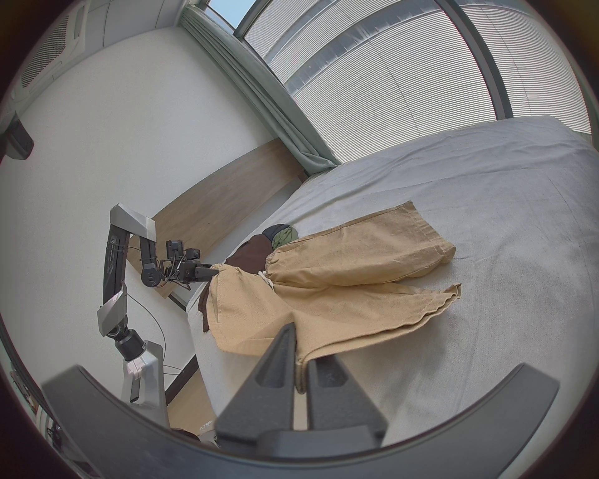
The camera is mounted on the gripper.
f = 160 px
What distance separates pixel (241, 160) from the camera?
about 1.110 m
Is pixel (427, 324) nearer than 0.3 m to the camera or not? Yes or no?
yes
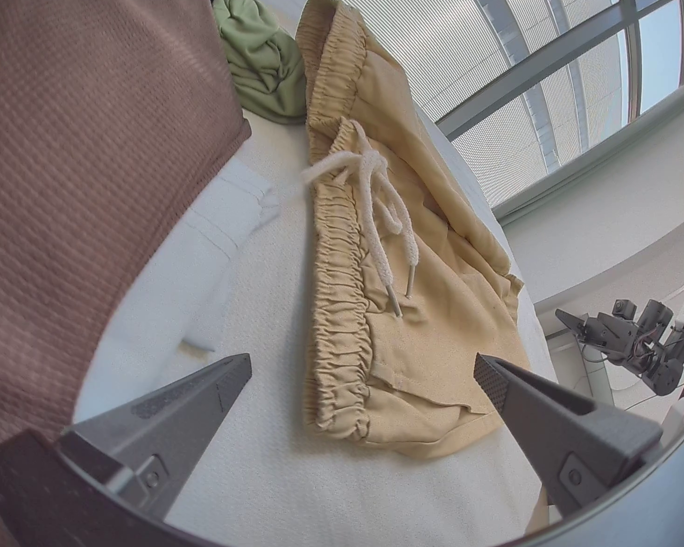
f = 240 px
What distance separates pixel (377, 49) from the camera?
about 0.129 m
Is pixel (324, 233) nearer than 0.07 m to the camera or not? Yes or no?
no
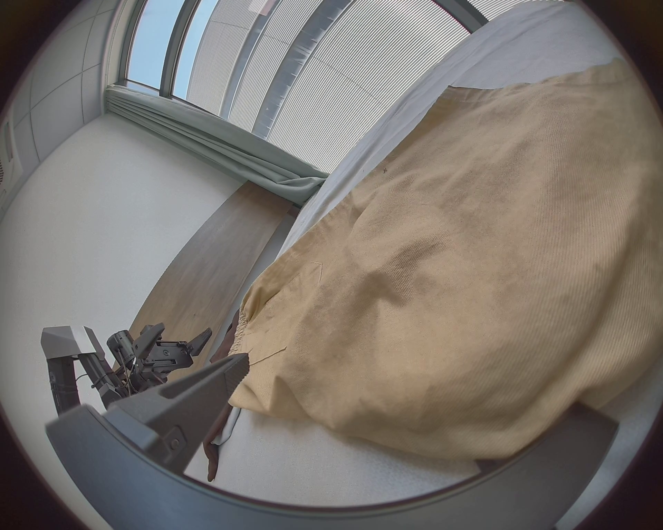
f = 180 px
What distance separates pixel (369, 281) from the camera?
about 0.083 m
Is pixel (385, 164) nearer than 0.085 m to the camera or not? Yes or no?
no
